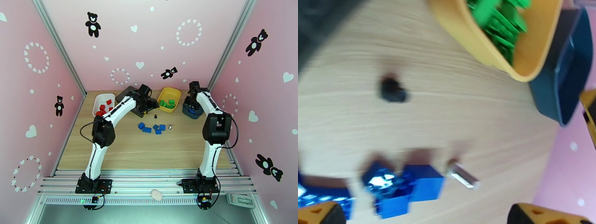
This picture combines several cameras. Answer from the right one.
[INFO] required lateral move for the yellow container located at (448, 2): right
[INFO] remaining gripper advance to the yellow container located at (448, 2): 12.9 centimeters
